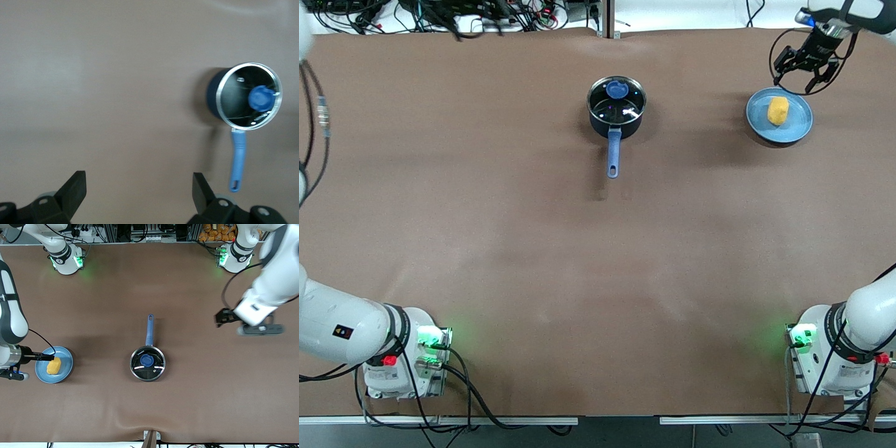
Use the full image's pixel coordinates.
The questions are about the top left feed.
<question>please estimate depth for the handle seen at column 239, row 160</question>
<answer>~0.48 metres</answer>
<question>What's the z-distance of the lid seen at column 239, row 104 from the camera?</question>
<answer>~0.52 metres</answer>
<question>Find the real distance, not the image one, between the spot at column 241, row 114 and the lid seen at column 239, row 104.</question>
<answer>~0.03 metres</answer>
<question>depth from camera for the knob seen at column 261, row 98</question>
<answer>~0.42 metres</answer>
<question>Along the viewing direction, how far away is the spot at column 95, row 81?</question>
<answer>~0.50 metres</answer>
<question>Given 0.27 metres, is the spot at column 241, row 114 nearer the camera than that? Answer yes or no.</question>
<answer>no</answer>
